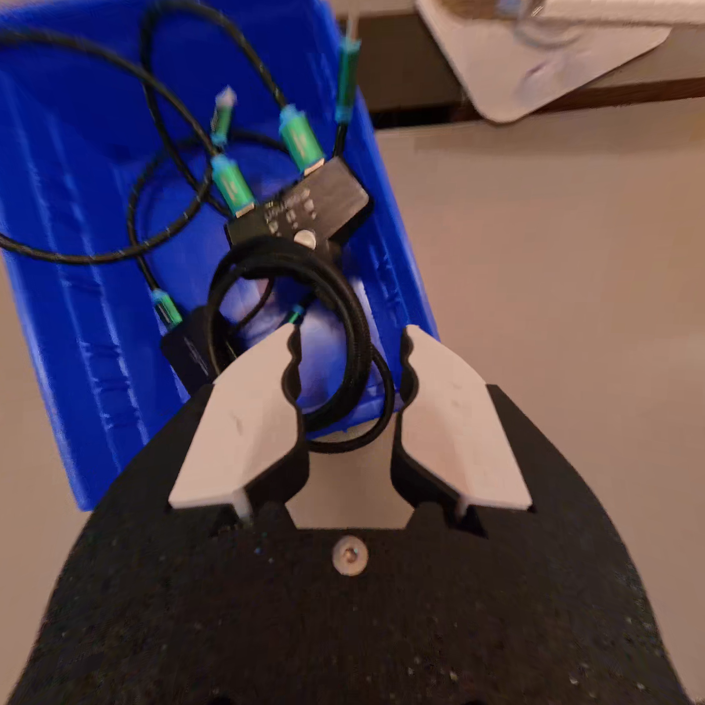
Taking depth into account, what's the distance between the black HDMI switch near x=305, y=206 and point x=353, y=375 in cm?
11.0 centimetres

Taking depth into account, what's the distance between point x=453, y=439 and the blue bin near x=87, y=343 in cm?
22.4 centimetres

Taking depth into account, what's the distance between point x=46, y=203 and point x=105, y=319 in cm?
7.7 centimetres

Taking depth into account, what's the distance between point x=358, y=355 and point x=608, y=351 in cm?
27.2 centimetres

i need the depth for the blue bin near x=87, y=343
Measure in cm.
18.6 centimetres

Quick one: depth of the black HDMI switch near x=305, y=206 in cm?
18.5 centimetres

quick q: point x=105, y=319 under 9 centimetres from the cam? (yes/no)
No

